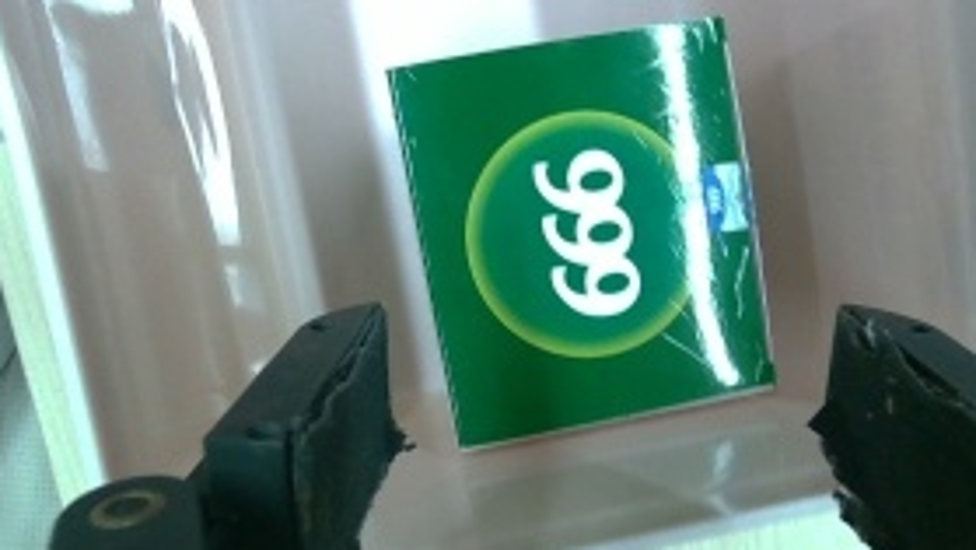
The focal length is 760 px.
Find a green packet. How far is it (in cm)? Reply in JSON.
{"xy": [575, 159], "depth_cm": 16.7}
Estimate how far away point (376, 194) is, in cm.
23.6
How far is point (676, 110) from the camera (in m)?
0.168
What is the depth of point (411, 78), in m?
0.161
